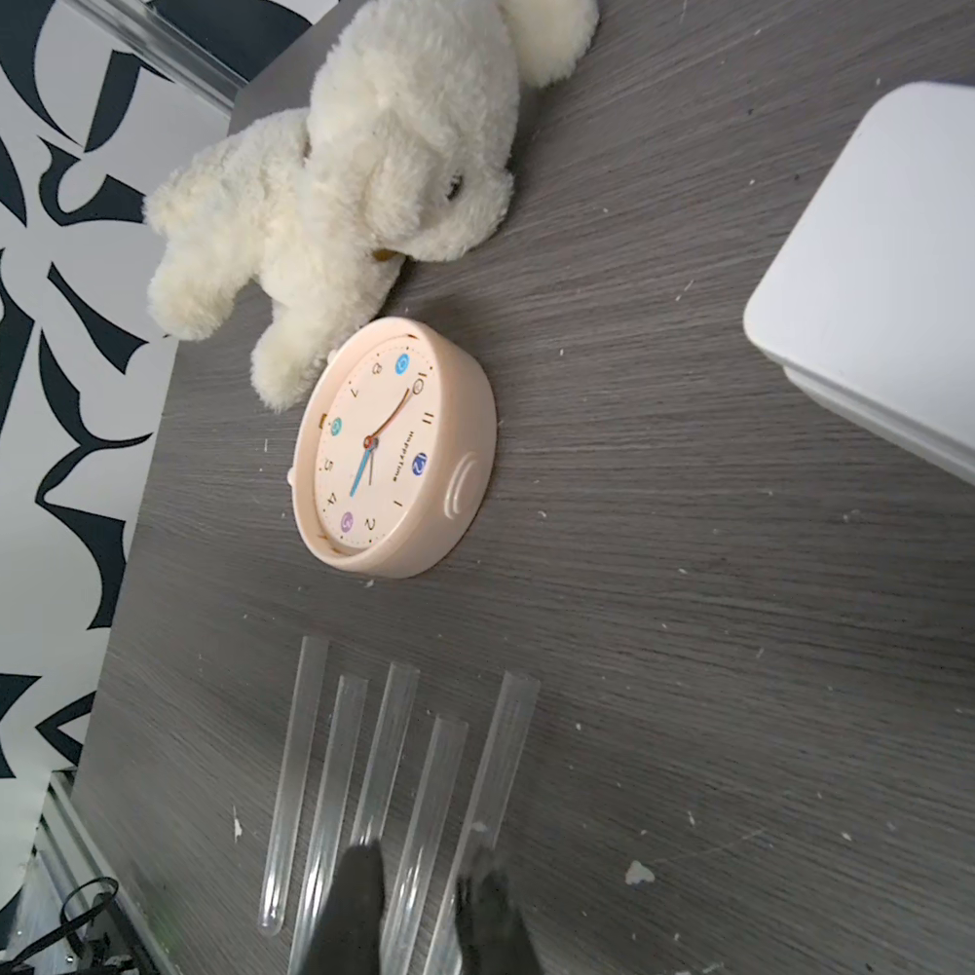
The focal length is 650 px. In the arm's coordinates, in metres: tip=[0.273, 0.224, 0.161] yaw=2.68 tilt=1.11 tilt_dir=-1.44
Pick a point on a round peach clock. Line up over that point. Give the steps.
Round peach clock: at (396, 437)
Where the gripper would land: (837, 832)
Offset right in the picture: about -0.147 m
Offset up in the picture: about 0.155 m
Picture right, in the arm's axes = (cos(yaw), sin(yaw)) = (cos(2.68), sin(2.68)) = (-0.895, 0.445)
Picture up, in the arm's axes = (-sin(yaw), cos(yaw)) = (-0.445, -0.895)
Move = offset right * picture right + offset up * picture up = -0.147 * (-0.895, 0.445) + 0.155 * (-0.445, -0.895) = (0.063, -0.204) m
New position = tip + move = (0.273, 0.224) + (0.063, -0.204) = (0.336, 0.020) m
Distance to move = sqrt(0.063^2 + (-0.204)^2) = 0.214 m
Lined up before the move (within 0.02 m)? 0.214 >= 0.02, so no
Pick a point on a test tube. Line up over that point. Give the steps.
Test tube: at (306, 701)
Where the gripper would land: (837, 832)
Offset right in the picture: about -0.266 m
Offset up in the picture: about 0.051 m
Picture right, in the arm's axes = (cos(yaw), sin(yaw)) = (cos(2.68), sin(2.68)) = (-0.895, 0.445)
Picture up, in the arm's axes = (-sin(yaw), cos(yaw)) = (-0.445, -0.895)
Move = offset right * picture right + offset up * picture up = -0.266 * (-0.895, 0.445) + 0.051 * (-0.445, -0.895) = (0.215, -0.164) m
New position = tip + move = (0.273, 0.224) + (0.215, -0.164) = (0.488, 0.060) m
Distance to move = sqrt(0.215^2 + (-0.164)^2) = 0.270 m
Lined up before the move (within 0.02 m)? 0.270 >= 0.02, so no
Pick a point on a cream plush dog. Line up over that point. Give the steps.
Cream plush dog: at (357, 181)
Where the gripper would land: (837, 832)
Offset right in the picture: about -0.109 m
Offset up in the picture: about 0.236 m
Picture right, in the arm's axes = (cos(yaw), sin(yaw)) = (cos(2.68), sin(2.68)) = (-0.895, 0.445)
Picture up, in the arm's axes = (-sin(yaw), cos(yaw)) = (-0.445, -0.895)
Move = offset right * picture right + offset up * picture up = -0.109 * (-0.895, 0.445) + 0.236 * (-0.445, -0.895) = (-0.007, -0.260) m
New position = tip + move = (0.273, 0.224) + (-0.007, -0.260) = (0.266, -0.036) m
Distance to move = sqrt((-0.007)^2 + (-0.260)^2) = 0.260 m
Lined up before the move (within 0.02 m)? 0.260 >= 0.02, so no
